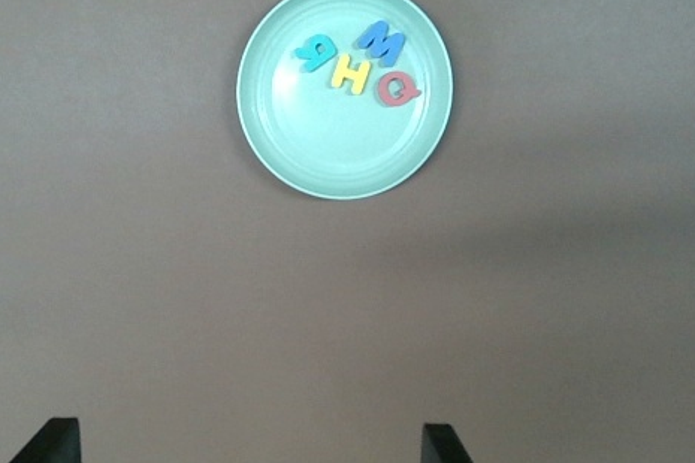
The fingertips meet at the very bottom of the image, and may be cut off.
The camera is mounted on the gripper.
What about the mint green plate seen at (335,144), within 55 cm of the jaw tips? yep
